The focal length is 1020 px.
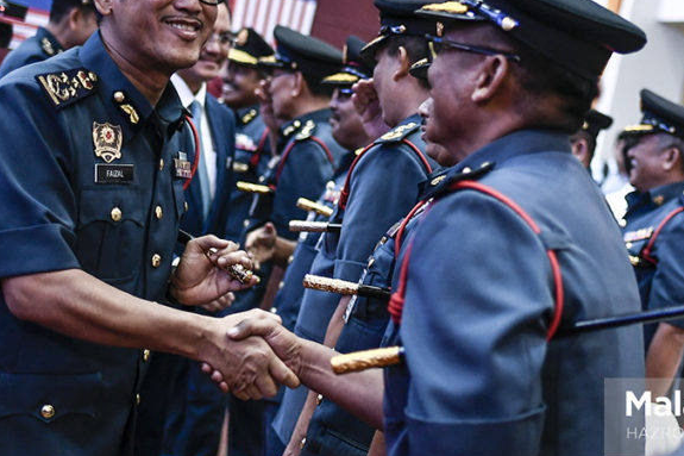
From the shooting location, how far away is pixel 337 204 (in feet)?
9.02

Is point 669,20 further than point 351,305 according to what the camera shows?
Yes

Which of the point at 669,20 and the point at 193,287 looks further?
the point at 669,20

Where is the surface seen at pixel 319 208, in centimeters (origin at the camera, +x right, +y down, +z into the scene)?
(-6, -5, 279)

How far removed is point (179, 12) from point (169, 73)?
0.37ft

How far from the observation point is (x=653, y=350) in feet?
11.7

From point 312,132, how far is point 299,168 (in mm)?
166

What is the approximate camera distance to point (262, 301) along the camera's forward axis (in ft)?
12.9

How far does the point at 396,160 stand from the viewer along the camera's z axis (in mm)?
2229

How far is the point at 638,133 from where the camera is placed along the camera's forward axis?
3960 mm

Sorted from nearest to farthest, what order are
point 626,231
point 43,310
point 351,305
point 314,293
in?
point 43,310 < point 351,305 < point 314,293 < point 626,231

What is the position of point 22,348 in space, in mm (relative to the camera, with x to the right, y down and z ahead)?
(-510, 192, 1686)

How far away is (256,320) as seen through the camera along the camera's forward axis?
6.00ft

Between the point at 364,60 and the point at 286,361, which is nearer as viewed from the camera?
the point at 286,361

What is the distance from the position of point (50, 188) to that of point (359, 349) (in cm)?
69

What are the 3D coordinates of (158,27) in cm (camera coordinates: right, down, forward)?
(-33, -36, 187)

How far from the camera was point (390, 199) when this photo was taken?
222 centimetres

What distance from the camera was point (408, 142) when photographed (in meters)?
2.25

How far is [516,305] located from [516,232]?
93mm

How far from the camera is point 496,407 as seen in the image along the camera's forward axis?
112cm

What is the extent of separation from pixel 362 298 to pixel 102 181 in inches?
21.6

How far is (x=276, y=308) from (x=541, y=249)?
2266 mm

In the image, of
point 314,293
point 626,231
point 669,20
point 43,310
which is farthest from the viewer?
point 669,20
